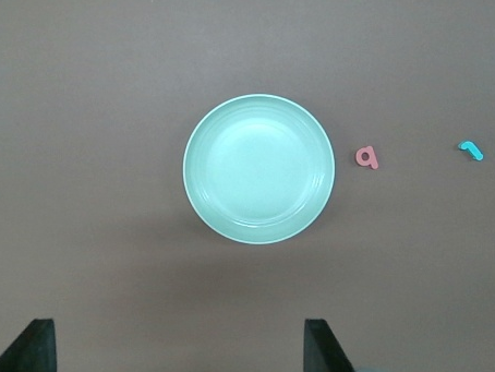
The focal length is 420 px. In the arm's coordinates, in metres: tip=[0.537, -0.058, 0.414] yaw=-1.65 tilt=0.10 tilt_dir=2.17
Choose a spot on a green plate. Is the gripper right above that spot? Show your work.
Green plate: at (260, 169)
Where the gripper would land: (222, 169)
Gap right in the image ≈ 0.049 m
Gap up in the image ≈ -0.002 m
Image right, in the arm's axes = (cos(yaw), sin(yaw)) = (cos(-1.65), sin(-1.65)) = (-0.079, -0.997)
Image up, in the arm's axes = (-sin(yaw), cos(yaw)) = (0.997, -0.079)
Move = gap right × image right + gap up × image up = 0.049 × (-0.079, -0.997) + (-0.002) × (0.997, -0.079) = (-0.006, -0.049) m
Target = tip + move = (0.537, -0.058) + (-0.006, -0.049) = (0.531, -0.107) m
Length of the move = √((-0.006)² + (-0.049)²) = 0.049 m
Lined up (within 0.02 m)? 0.049 ≥ 0.02, so no
